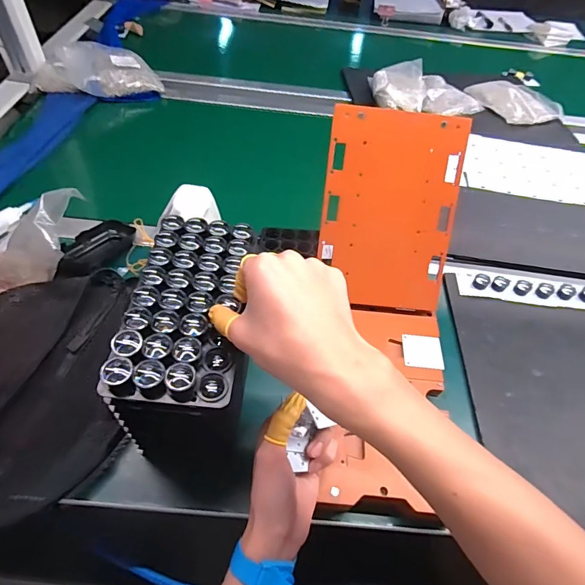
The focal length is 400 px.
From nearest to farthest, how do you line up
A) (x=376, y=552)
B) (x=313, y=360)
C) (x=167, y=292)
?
(x=313, y=360) → (x=167, y=292) → (x=376, y=552)

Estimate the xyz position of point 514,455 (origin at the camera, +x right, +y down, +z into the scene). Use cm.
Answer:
(25.5, 18.7, 45.4)

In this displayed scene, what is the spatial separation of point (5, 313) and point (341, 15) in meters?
1.339

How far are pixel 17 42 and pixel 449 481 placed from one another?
1.099m

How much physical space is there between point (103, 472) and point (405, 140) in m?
0.490

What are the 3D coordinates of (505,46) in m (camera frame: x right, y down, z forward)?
(0.681, -0.784, 1.263)

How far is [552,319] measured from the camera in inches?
22.99

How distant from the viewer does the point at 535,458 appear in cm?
45.2

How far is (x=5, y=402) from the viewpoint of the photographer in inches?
16.40

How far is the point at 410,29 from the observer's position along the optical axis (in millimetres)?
1259

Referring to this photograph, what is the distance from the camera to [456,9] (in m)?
1.244

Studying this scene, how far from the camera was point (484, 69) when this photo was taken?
131.4 cm

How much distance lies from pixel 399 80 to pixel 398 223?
0.562m

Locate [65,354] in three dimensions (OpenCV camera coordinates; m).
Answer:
(-0.255, 0.070, 0.444)

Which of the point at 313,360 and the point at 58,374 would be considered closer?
the point at 313,360

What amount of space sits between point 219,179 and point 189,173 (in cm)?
6.9

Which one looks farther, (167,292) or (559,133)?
(559,133)

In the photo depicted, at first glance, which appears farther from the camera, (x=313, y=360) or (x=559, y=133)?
(x=559, y=133)

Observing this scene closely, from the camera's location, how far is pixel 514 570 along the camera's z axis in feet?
0.776

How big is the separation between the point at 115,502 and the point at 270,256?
31.5cm

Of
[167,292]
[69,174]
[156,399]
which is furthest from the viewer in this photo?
[69,174]

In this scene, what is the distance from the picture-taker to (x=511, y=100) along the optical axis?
2.982 feet

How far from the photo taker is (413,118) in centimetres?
45.3
